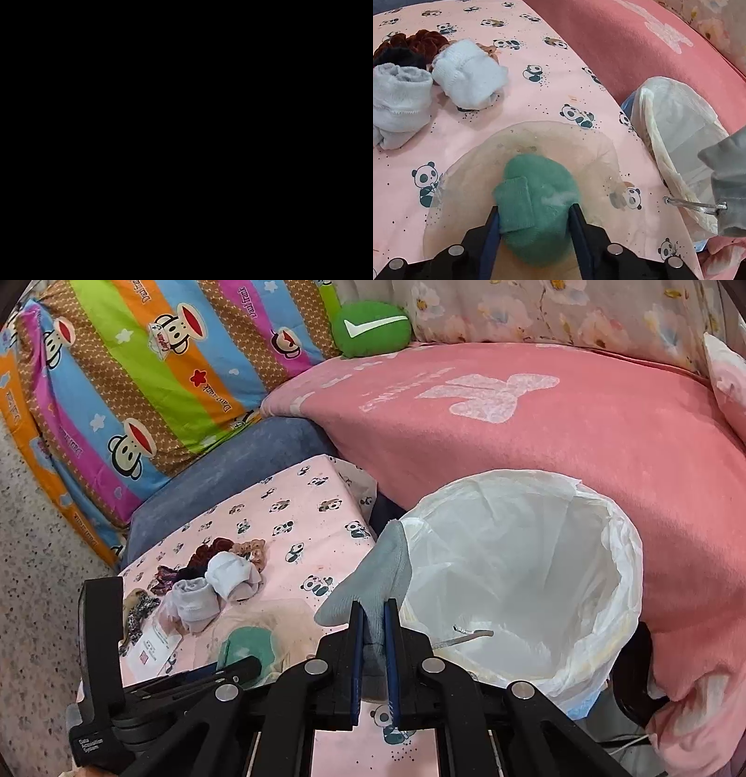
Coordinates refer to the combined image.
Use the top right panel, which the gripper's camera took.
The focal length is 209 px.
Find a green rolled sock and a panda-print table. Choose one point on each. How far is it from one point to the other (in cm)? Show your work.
Green rolled sock: pixel (537, 207), depth ~ 11.2 cm
Panda-print table: pixel (534, 37), depth ~ 26.7 cm
Difference across the image ~ 19.9 cm
Depth difference = 26.7 - 11.2 = 15.5 cm
Straight-line distance = sqrt(difference across the image**2 + depth difference**2) = sqrt(19.9**2 + 15.5**2) = 25.2 cm
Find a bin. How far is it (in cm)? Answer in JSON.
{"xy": [669, 119], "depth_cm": 34.5}
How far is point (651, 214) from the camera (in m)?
0.169
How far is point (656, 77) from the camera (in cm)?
26.4
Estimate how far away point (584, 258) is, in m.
0.082
